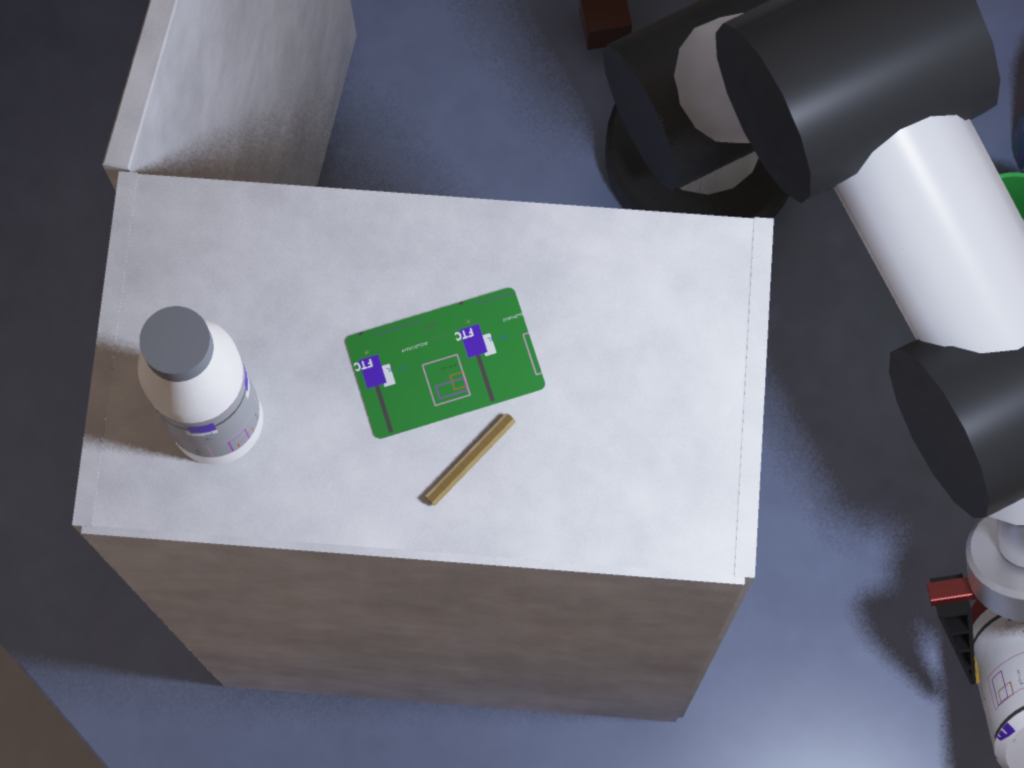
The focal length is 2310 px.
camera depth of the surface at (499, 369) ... 111.6 centimeters
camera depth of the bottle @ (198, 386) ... 100.0 centimeters
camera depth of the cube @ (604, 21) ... 170.5 centimeters
